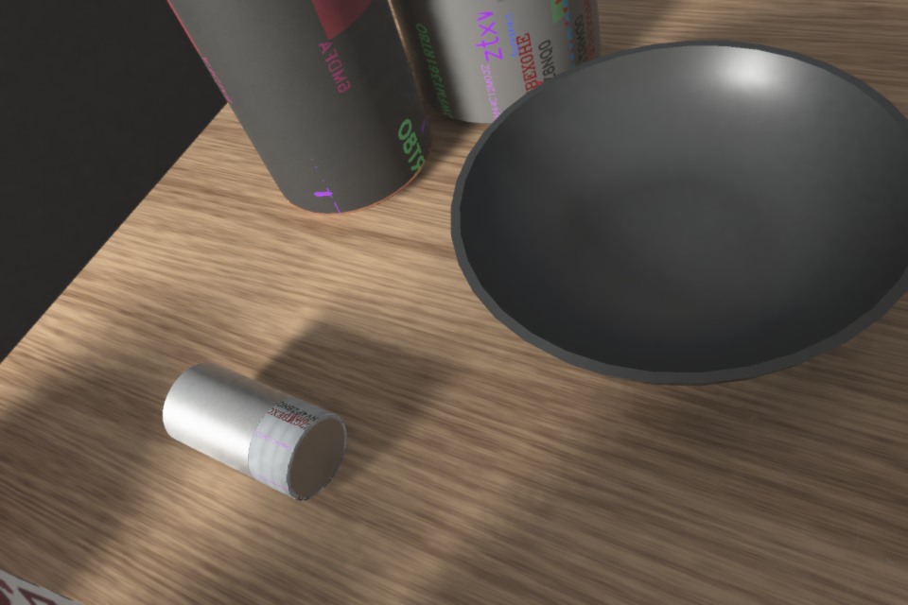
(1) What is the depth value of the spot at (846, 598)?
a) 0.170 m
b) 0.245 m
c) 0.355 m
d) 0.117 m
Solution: a)
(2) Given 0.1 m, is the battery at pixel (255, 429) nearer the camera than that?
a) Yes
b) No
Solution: b)
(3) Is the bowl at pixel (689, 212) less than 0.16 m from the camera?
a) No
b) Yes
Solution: a)
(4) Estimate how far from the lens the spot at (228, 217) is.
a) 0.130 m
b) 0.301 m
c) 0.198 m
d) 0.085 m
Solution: b)
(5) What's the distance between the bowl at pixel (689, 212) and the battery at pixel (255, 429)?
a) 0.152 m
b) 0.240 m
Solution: a)
